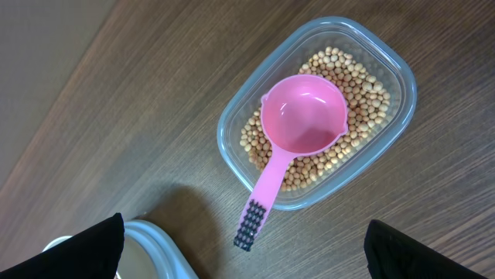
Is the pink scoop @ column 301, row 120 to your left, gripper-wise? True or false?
false
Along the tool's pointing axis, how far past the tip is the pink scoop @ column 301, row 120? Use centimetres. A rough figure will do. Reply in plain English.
Roughly 15 centimetres ahead of the tips.
